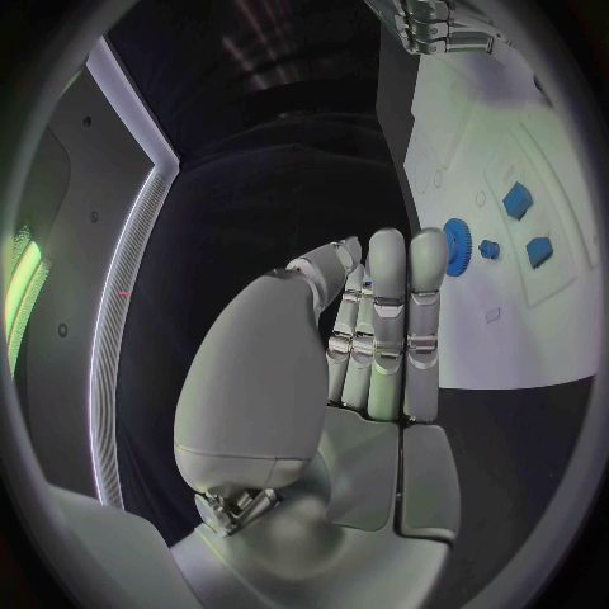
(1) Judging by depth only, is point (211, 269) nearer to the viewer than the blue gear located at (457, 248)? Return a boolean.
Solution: False
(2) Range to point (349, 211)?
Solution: 62.1 cm.
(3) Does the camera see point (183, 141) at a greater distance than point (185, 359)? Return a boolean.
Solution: True
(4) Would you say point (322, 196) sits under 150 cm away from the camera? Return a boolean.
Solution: True
